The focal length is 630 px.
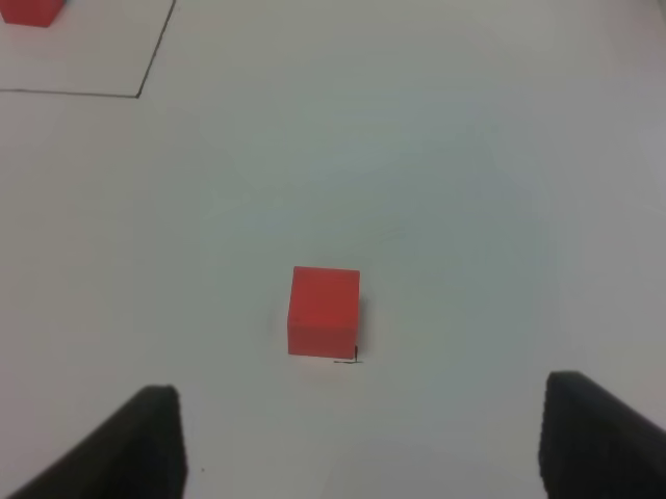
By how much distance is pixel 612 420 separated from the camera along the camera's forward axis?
96 millimetres

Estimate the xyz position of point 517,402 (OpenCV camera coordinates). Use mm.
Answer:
(108, 90, 377)

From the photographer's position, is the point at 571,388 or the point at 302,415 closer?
the point at 571,388

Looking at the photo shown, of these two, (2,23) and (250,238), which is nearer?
(250,238)

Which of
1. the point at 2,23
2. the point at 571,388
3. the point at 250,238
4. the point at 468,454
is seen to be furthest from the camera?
the point at 2,23

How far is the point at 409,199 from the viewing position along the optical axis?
1.539ft

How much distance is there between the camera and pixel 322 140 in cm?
50.0

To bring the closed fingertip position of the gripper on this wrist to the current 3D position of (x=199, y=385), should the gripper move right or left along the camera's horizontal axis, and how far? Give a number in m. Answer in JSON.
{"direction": "left", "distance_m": 0.082}

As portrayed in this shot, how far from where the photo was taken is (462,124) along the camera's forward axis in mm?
521

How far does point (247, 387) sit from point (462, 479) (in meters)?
0.131

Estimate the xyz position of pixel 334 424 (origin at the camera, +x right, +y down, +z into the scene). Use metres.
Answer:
(0.000, 0.099, 0.362)

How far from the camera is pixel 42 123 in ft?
1.621

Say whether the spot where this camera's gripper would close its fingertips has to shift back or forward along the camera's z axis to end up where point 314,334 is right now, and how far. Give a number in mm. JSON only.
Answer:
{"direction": "forward", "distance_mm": 249}

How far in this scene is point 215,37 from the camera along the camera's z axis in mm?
568

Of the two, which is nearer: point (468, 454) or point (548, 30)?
point (468, 454)

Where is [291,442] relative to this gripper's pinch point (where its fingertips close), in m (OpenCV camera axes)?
(-0.027, 0.077, 0.234)

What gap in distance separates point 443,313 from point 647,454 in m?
0.326

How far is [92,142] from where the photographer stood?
48.5cm

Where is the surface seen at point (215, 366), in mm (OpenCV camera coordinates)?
(-71, 69, 380)

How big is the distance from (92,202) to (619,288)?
14.52 inches

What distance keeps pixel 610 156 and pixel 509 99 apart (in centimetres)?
9.5

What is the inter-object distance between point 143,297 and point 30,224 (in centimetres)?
10.2

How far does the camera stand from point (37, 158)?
0.473 metres

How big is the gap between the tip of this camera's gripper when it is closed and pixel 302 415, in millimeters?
254

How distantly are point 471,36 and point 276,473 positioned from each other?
0.434 metres

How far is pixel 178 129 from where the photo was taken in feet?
1.636

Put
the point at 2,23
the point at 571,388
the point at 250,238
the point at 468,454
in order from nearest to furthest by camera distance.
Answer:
the point at 571,388 → the point at 468,454 → the point at 250,238 → the point at 2,23
